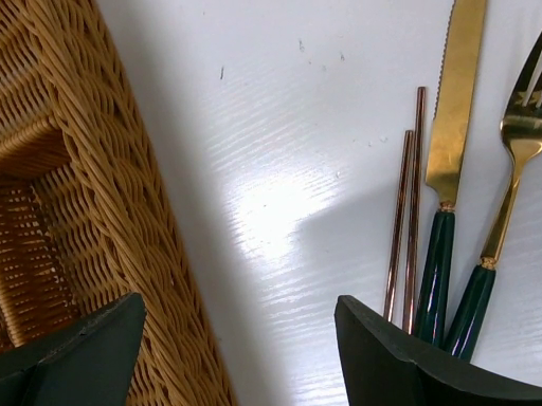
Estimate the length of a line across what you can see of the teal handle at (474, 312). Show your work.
Real size ≈ 1.2 cm
Edge pixels: (459, 308), (484, 316)
Apparent size = √((484 − 459)² + (316 − 308)²) = 26 px
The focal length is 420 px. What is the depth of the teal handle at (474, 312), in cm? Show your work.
Depth = focal length × real size ÷ apparent size = 420 × 1.2 ÷ 26 = 19.4 cm
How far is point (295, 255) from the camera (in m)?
0.238
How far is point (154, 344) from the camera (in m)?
0.208
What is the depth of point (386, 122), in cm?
20.8
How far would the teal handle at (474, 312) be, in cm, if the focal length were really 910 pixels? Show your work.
Depth = focal length × real size ÷ apparent size = 910 × 1.2 ÷ 26 = 42.0 cm
